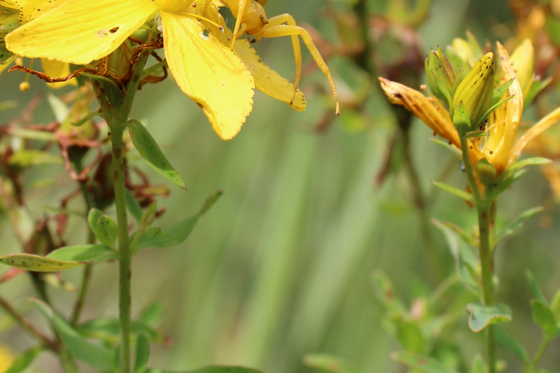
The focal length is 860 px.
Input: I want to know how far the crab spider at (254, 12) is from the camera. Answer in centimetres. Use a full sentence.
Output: Along the camera's viewing axis, the crab spider at (254, 12) is 7.7 centimetres out.
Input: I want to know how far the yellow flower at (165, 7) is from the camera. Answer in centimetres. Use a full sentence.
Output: Along the camera's viewing axis, the yellow flower at (165, 7) is 7.8 centimetres out.
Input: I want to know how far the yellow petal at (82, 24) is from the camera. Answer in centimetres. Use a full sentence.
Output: Along the camera's viewing axis, the yellow petal at (82, 24) is 7.1 centimetres out.
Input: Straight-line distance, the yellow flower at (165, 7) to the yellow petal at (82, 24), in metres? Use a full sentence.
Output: The 3D distance between the yellow flower at (165, 7) and the yellow petal at (82, 24) comes to 0.009 metres.
